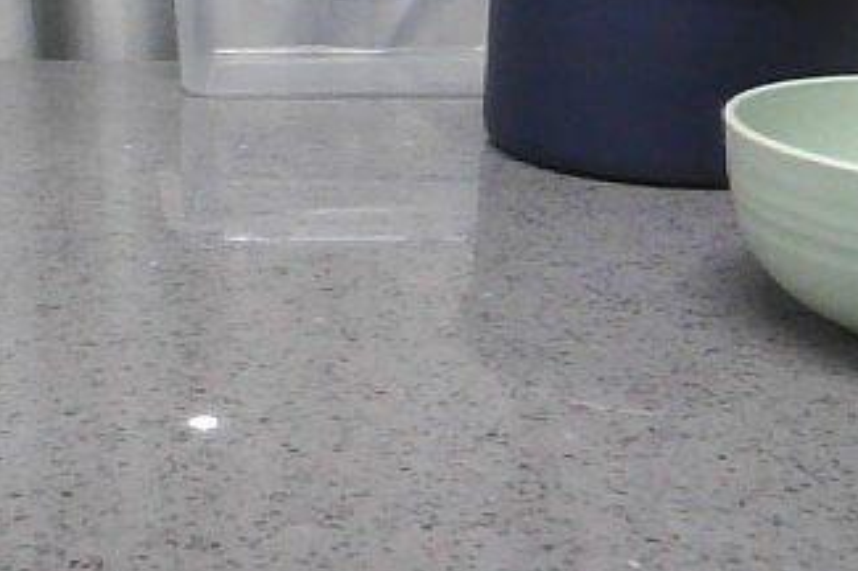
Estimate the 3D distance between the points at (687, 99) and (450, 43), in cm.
30.3
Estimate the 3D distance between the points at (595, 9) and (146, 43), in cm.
36.0
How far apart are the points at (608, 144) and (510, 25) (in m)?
0.067
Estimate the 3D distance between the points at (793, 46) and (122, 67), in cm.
41.5
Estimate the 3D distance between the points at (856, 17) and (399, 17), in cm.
34.3
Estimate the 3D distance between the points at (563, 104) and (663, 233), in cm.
6.3
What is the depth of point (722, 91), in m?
0.478
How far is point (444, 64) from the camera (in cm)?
76.6
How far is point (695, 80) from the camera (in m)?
0.478
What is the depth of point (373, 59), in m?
0.815
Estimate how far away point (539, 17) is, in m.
0.502
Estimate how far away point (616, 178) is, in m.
0.501
